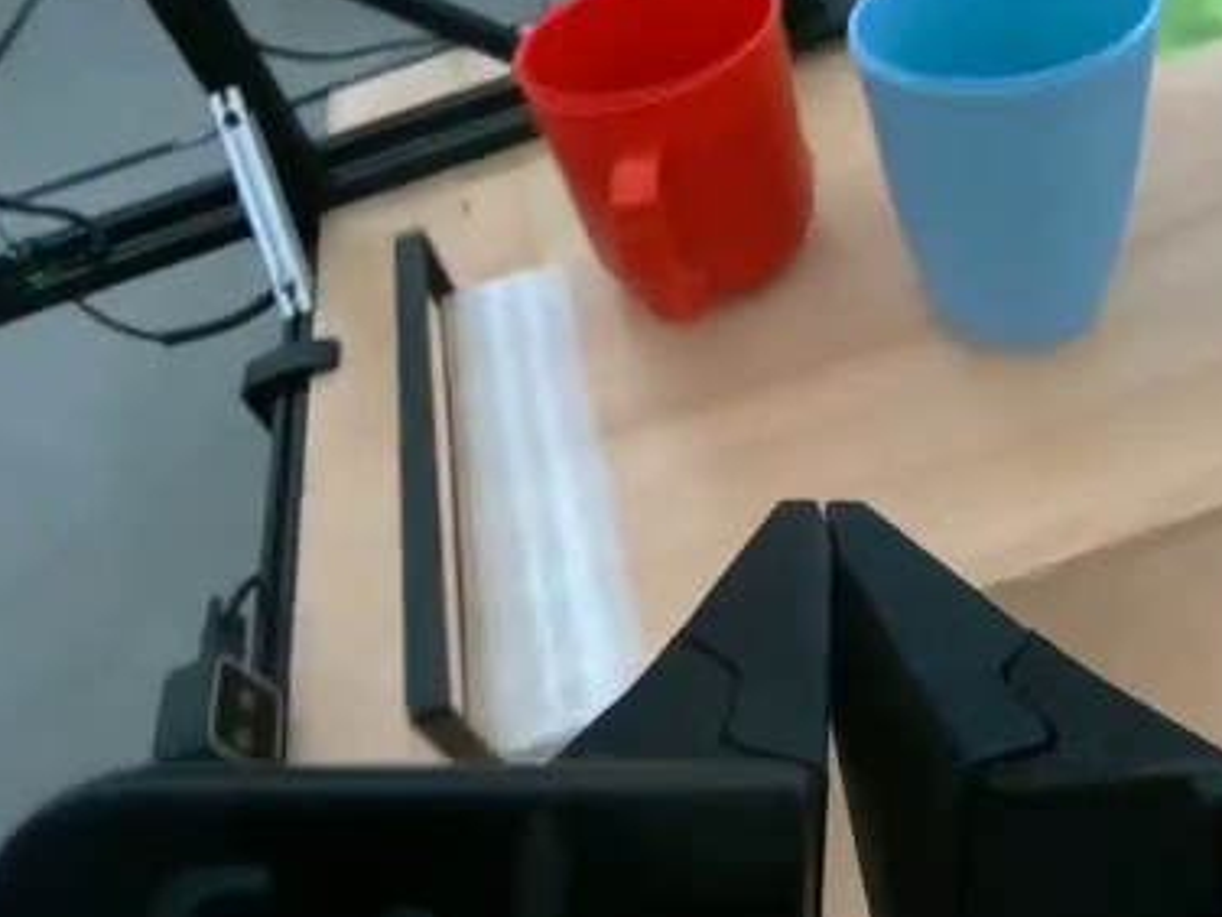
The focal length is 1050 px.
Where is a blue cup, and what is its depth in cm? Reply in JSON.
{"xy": [999, 34], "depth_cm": 30.3}
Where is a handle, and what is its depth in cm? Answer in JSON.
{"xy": [661, 271], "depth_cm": 34.0}
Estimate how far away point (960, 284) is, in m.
0.306
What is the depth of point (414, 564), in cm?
27.6
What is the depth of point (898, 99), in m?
0.262
